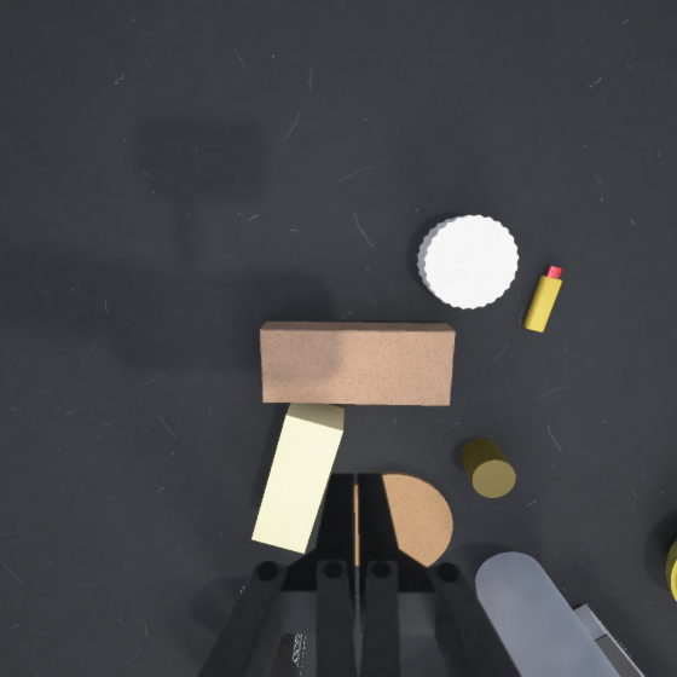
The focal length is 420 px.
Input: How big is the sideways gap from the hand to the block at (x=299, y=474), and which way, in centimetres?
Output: 3.6 to the left
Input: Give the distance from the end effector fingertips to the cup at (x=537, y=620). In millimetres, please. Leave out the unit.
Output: 212
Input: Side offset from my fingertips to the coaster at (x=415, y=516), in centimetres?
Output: 4.7 to the right
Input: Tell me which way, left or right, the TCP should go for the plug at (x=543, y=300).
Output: right
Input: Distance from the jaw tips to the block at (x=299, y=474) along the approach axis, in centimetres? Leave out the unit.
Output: 12.2
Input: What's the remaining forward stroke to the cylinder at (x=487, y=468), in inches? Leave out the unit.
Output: 5.0
